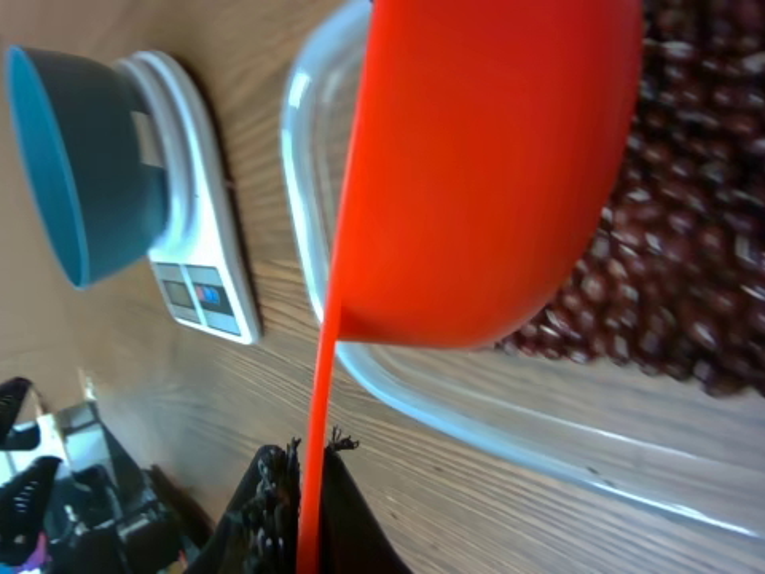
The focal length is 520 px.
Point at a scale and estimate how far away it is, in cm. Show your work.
Pixel: (196, 262)
Edges: (149, 51), (213, 334)
Size in the image = sqrt((213 - 149)^2 + (334 - 51)^2) = 290 px
True size ≈ 21.4 cm
Distance from the camera = focal length * true size / size in the image = 520 * 21.4 / 290 = 38.4 cm
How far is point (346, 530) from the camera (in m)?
0.063
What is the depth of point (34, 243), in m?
1.068
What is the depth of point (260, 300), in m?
0.375
